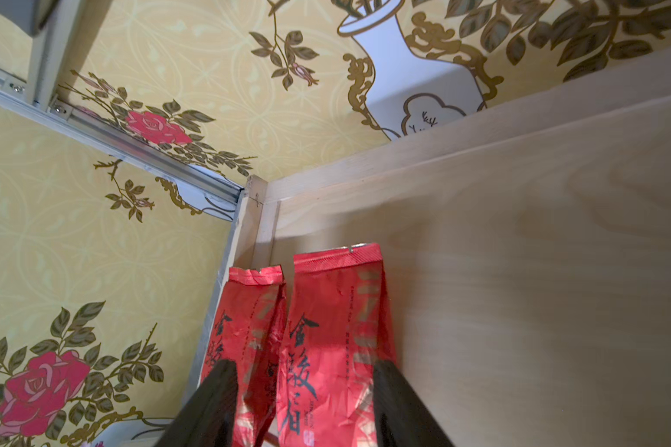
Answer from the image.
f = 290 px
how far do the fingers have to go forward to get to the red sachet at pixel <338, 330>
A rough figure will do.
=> 4 cm forward.
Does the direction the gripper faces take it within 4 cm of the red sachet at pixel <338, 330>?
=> Yes
